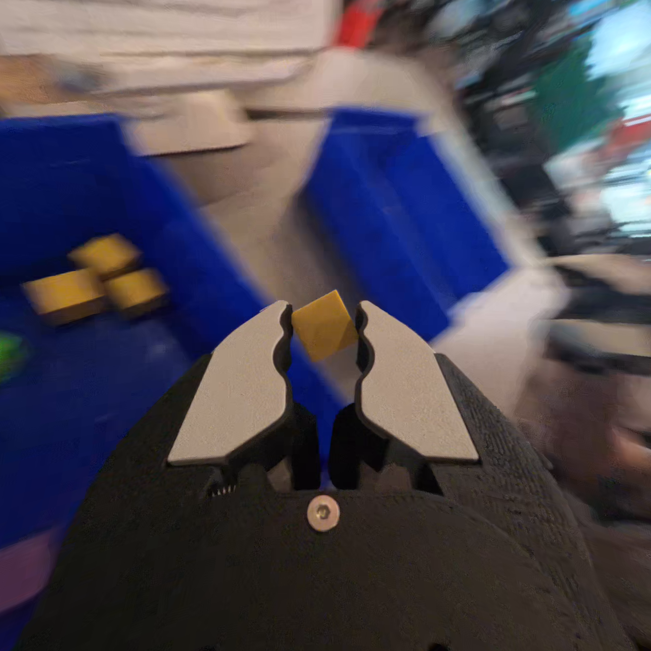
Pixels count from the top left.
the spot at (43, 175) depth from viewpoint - 6.6 in
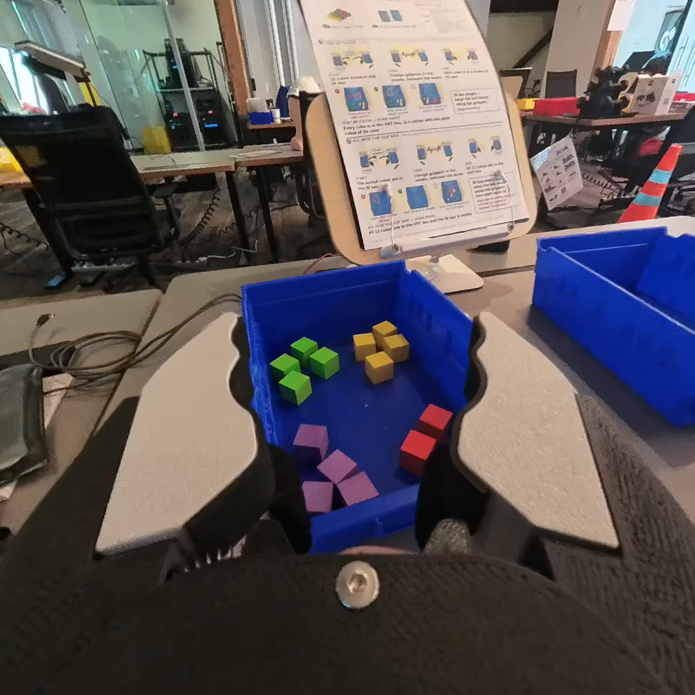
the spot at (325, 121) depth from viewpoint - 18.5 in
